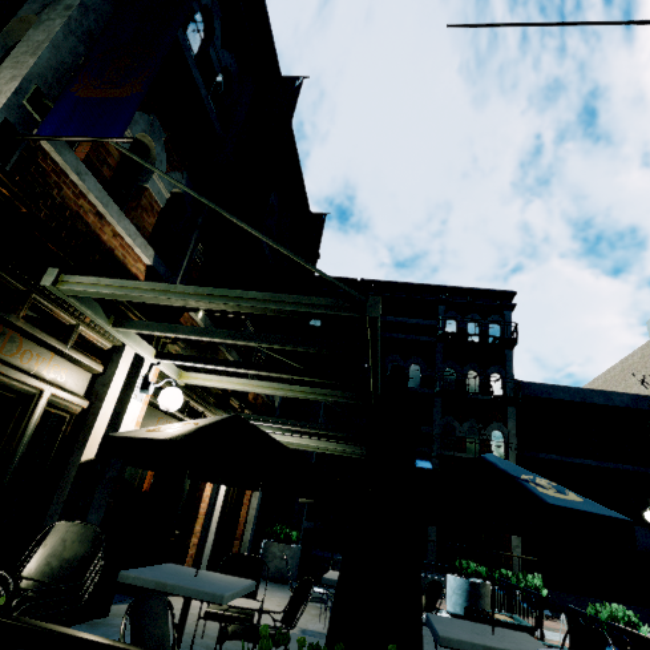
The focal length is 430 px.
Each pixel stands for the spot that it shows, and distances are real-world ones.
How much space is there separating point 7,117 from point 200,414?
5.84 m

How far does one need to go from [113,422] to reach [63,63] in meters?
3.85

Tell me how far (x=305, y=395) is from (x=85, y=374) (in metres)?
2.73

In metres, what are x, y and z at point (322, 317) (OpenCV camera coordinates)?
(-0.02, -0.07, 3.51)

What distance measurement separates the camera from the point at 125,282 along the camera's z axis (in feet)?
12.4

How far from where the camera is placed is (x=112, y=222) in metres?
4.80

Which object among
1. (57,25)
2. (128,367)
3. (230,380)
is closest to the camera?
(57,25)

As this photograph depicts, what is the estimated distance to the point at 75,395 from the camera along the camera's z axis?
4811mm

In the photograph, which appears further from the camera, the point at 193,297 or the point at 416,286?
the point at 416,286

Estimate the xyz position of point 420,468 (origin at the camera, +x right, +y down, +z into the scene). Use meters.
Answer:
(3.48, 5.18, 15.75)

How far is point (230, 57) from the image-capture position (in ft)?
23.8

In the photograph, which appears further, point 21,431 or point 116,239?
point 116,239

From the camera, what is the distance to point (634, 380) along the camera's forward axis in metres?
25.4

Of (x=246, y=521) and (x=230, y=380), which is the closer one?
(x=230, y=380)

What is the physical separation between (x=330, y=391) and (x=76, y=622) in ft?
13.4

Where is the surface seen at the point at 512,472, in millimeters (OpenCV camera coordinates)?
(1933, 1513, 4469)

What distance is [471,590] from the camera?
33.8ft

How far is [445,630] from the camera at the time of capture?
4.28 meters

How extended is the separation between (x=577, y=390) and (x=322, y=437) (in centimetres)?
1646

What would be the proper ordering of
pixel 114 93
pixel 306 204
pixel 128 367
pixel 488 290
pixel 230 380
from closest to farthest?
1. pixel 114 93
2. pixel 128 367
3. pixel 230 380
4. pixel 306 204
5. pixel 488 290

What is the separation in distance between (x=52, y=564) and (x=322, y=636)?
4.65 metres

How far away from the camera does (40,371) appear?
14.4 feet

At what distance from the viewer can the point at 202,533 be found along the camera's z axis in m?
8.35
